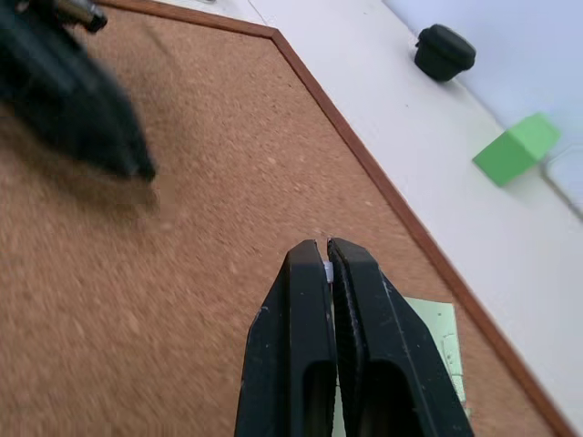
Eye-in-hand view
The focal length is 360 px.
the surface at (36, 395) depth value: 0.105 meters
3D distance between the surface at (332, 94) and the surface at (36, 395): 0.321 meters
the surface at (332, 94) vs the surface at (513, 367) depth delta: 0.129 meters
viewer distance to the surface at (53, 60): 0.128 meters
